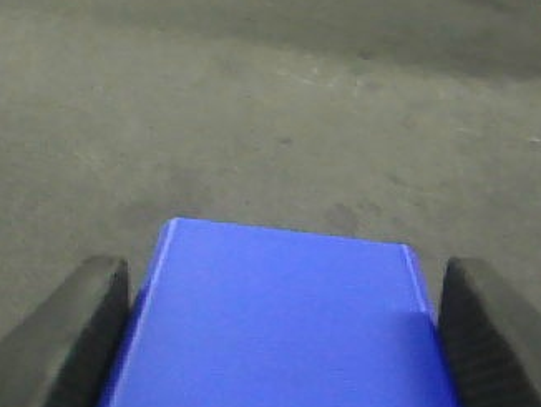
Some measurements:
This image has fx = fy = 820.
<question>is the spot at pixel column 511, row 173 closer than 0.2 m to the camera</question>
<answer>no</answer>
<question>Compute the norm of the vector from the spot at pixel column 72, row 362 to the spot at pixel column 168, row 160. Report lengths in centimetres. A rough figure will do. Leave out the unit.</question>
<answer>44</answer>
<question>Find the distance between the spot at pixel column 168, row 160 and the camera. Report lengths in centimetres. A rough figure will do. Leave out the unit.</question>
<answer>53</answer>
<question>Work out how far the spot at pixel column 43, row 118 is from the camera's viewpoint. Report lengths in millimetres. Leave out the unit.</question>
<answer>549</answer>
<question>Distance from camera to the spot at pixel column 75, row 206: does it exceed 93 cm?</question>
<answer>no</answer>
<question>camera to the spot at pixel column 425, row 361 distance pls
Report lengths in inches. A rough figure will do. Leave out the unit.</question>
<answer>4</answer>
